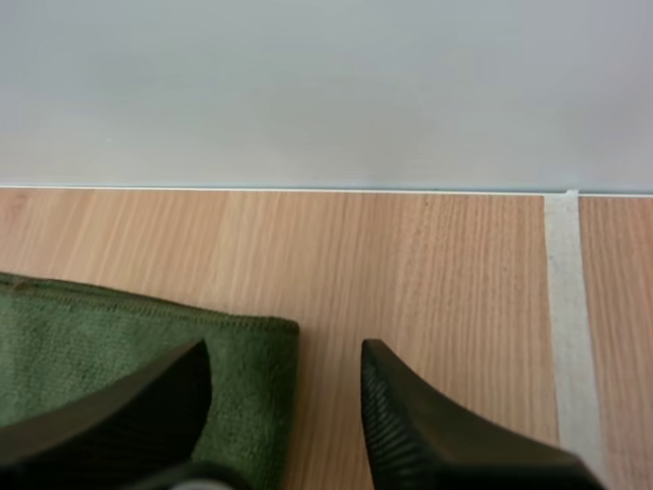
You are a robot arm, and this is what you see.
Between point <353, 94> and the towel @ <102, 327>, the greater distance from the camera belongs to the towel @ <102, 327>.
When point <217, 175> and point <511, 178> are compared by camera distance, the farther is point <217, 175>.
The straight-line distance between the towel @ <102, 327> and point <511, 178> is 0.180 m.
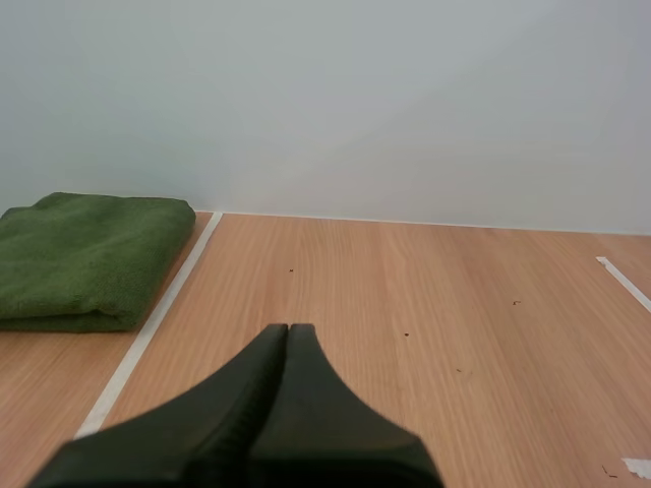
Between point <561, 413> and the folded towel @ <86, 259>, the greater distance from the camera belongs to the folded towel @ <86, 259>.
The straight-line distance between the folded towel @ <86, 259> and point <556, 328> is 0.405 m.
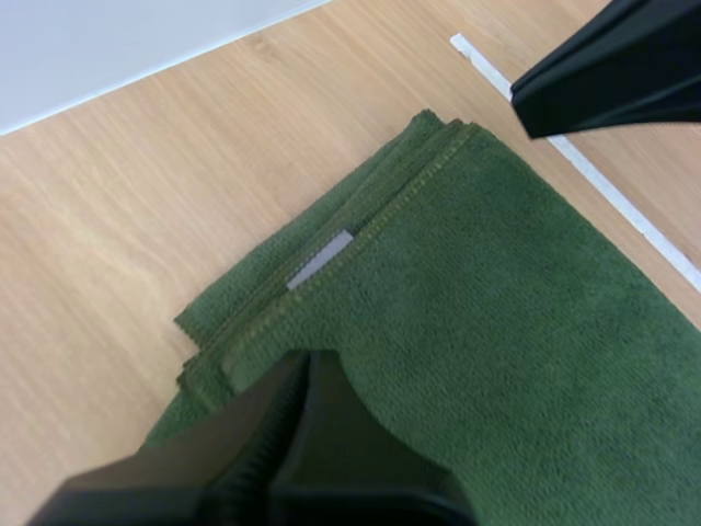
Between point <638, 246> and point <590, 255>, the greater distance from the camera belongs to point <638, 246>.
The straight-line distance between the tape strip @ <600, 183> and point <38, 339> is 0.285 m.
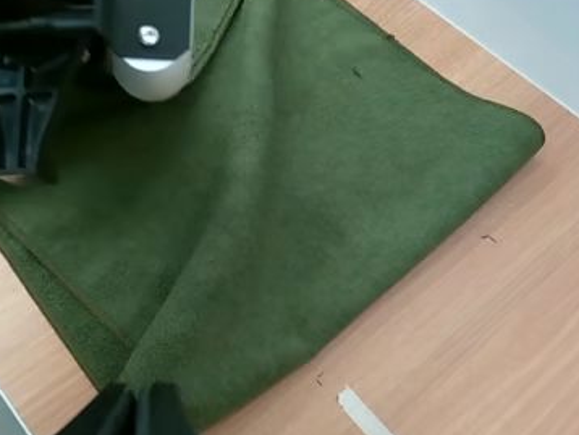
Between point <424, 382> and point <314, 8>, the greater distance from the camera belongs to point <314, 8>.
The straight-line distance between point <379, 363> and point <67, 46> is 0.238 m.
